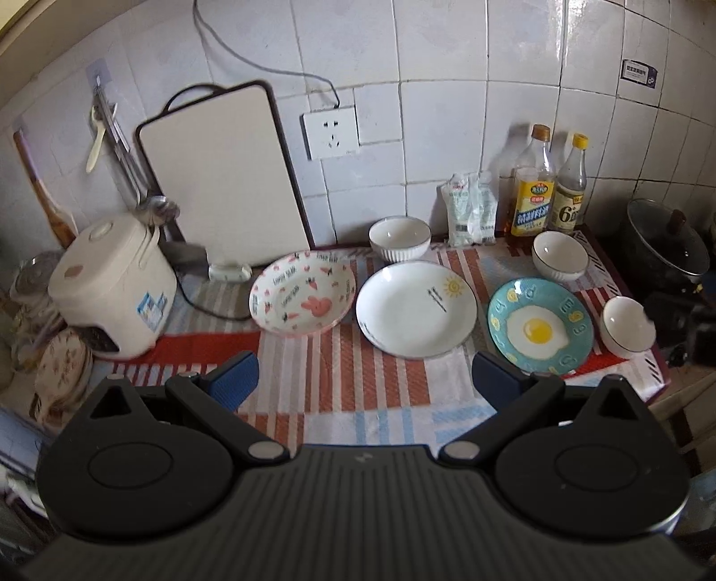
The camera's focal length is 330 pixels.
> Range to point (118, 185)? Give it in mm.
555 mm
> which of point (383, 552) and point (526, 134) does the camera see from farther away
Point (526, 134)
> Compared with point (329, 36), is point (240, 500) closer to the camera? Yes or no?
Yes
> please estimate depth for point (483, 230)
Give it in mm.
640 mm
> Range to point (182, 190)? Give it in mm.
563 mm
